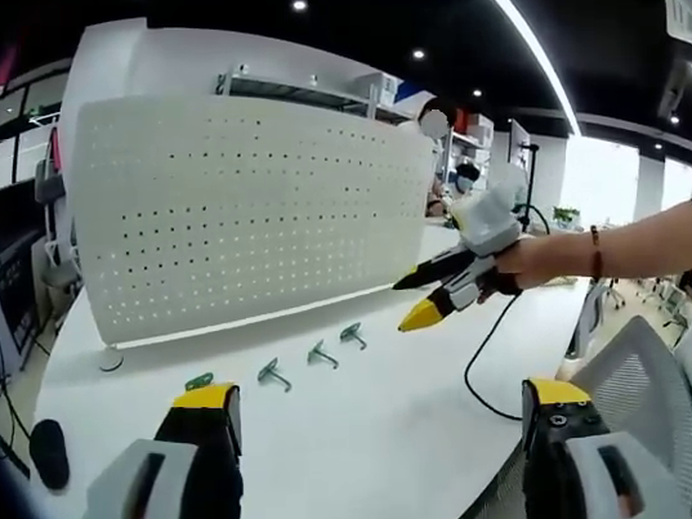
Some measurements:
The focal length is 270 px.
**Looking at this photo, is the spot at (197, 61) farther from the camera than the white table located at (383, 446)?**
yes

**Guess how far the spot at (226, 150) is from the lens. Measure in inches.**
Estimated at 13.8 inches.

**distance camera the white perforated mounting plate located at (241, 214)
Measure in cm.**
About 39.7 centimeters.

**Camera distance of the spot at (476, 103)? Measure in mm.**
Depth: 4119 millimeters.

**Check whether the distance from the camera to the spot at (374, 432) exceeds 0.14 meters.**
yes

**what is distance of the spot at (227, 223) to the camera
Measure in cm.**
The depth is 38.7 centimeters.

